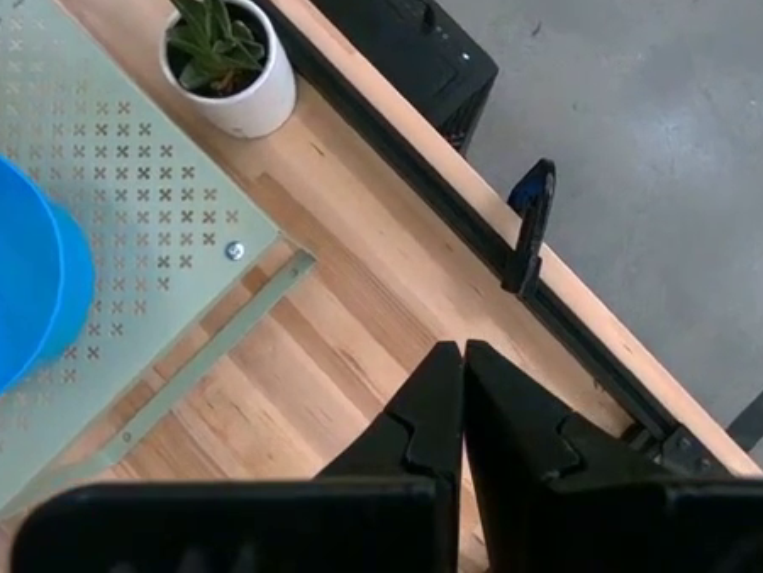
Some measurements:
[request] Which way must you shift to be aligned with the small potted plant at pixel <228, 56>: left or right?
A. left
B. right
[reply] A.
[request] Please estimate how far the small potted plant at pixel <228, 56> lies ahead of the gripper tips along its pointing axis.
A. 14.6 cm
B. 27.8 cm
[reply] B.
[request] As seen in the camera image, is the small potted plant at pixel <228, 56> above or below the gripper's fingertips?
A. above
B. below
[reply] A.
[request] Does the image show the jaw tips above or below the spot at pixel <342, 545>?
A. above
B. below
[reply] A.
